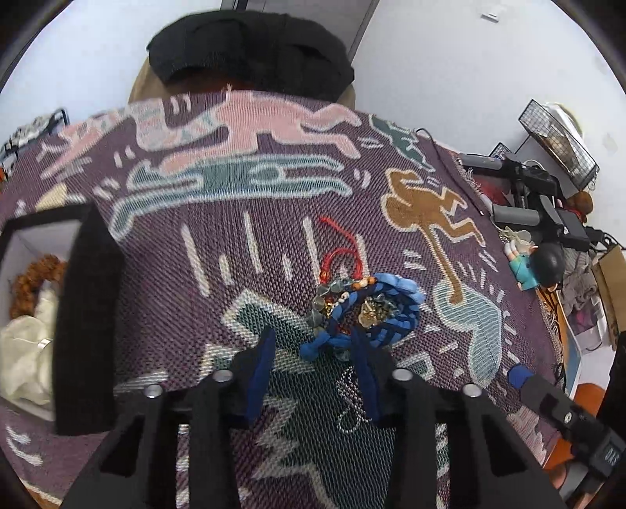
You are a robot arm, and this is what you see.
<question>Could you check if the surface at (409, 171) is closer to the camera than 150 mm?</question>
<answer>No.</answer>
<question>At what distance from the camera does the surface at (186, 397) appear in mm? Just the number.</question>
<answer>68</answer>
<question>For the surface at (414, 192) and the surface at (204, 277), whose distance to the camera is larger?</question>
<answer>surface at (414, 192)</answer>
